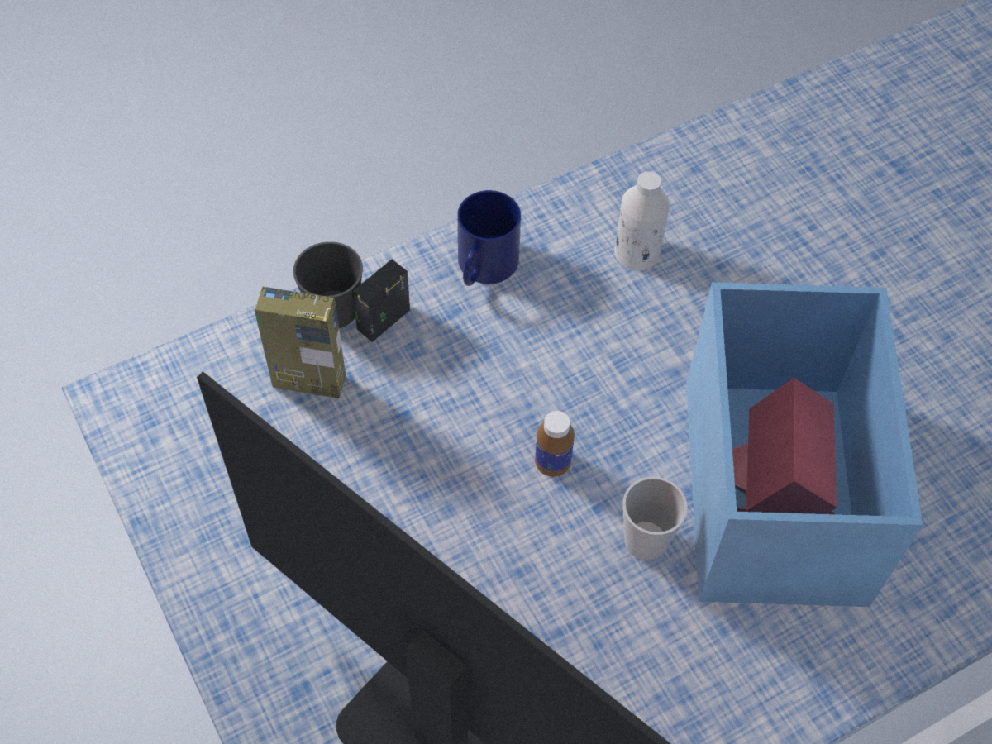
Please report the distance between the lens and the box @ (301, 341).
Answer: around 1.63 metres
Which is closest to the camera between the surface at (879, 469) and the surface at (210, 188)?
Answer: the surface at (879, 469)
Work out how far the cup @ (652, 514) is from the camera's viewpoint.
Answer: around 1.63 metres
